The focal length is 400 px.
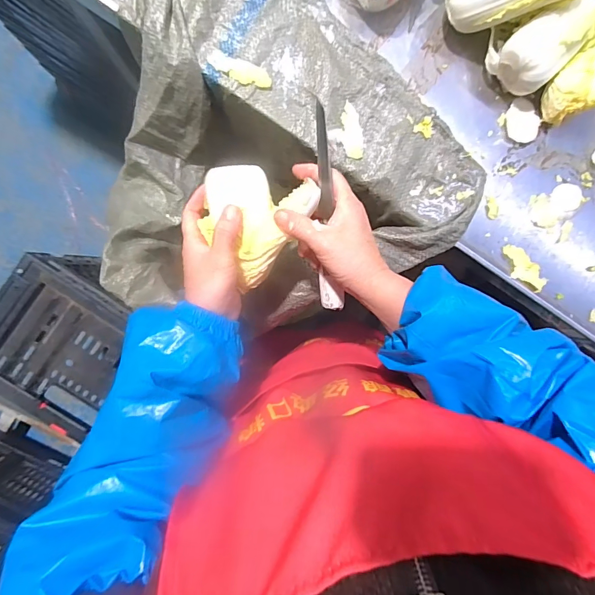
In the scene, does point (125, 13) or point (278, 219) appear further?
point (125, 13)

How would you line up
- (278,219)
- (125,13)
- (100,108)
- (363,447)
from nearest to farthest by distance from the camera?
(363,447) < (278,219) < (125,13) < (100,108)

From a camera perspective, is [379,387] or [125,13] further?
[125,13]

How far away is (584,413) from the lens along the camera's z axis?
257mm

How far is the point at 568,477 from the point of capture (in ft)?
0.724

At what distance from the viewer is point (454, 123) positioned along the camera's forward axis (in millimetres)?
494

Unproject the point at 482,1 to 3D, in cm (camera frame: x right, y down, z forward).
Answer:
(20.3, -32.3, 42.1)

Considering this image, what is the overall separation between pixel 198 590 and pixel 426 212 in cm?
43.9

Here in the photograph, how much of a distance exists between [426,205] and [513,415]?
287mm

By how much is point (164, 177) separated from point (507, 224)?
46.2 centimetres

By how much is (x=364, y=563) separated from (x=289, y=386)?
25.0cm

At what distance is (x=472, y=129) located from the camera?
49.5cm

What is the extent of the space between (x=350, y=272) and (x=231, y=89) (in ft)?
0.877

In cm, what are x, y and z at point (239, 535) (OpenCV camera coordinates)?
(-3.0, 12.6, 21.8)

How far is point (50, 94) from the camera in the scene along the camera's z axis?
110.3 cm

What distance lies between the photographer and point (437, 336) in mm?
327

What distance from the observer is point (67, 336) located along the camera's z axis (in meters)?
0.684

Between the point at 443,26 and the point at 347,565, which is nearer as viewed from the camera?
the point at 347,565

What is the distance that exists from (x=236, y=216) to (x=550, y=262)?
41.0 cm

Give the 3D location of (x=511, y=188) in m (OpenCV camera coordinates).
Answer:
(0.279, -0.141, 0.503)

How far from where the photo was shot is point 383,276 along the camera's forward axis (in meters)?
0.369

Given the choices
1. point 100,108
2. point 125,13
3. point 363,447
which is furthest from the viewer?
point 100,108

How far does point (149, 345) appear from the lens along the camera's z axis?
339 millimetres
